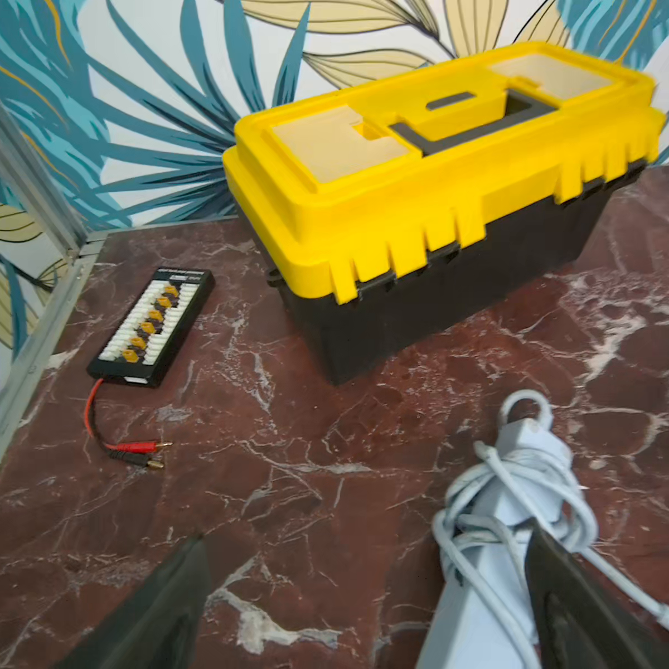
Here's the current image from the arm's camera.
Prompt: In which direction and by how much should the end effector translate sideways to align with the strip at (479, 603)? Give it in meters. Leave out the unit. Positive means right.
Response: 0.063

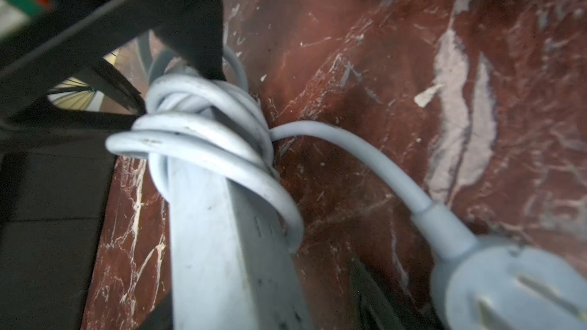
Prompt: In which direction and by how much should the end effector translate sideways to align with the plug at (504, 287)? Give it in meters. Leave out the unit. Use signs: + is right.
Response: 0.060

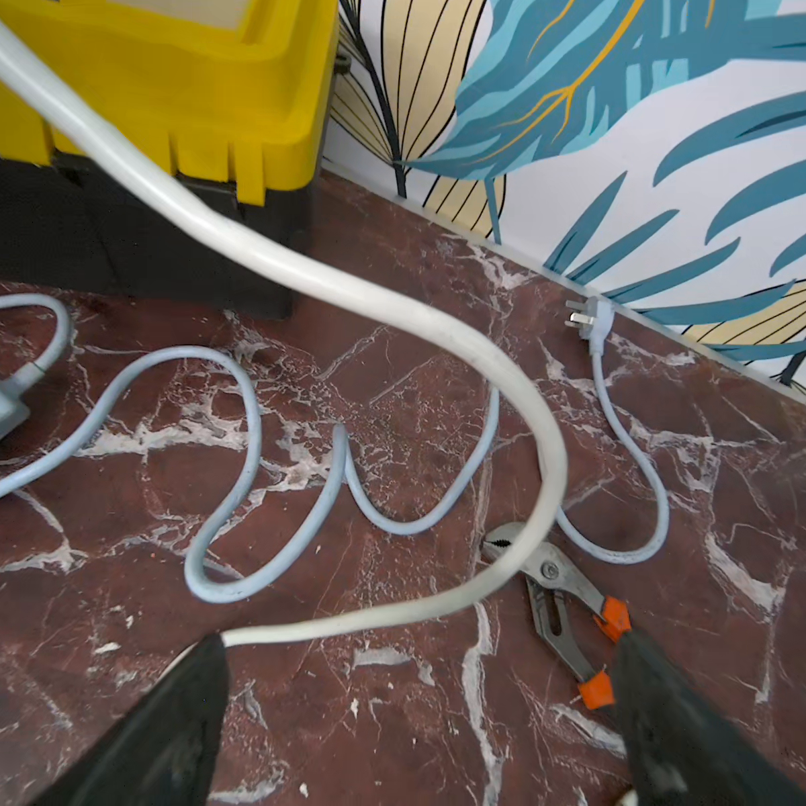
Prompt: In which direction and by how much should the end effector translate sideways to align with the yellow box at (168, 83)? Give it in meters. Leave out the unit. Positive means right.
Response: -0.115

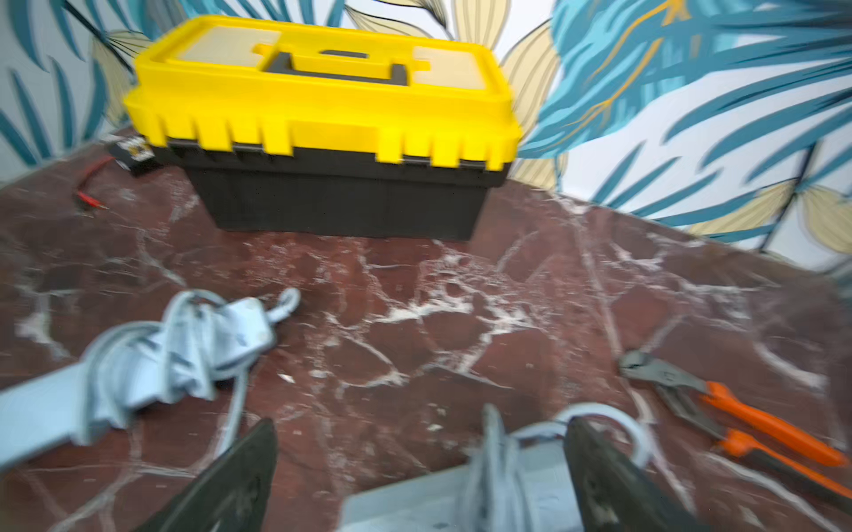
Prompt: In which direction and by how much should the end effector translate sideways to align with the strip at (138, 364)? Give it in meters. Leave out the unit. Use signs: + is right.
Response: -0.216

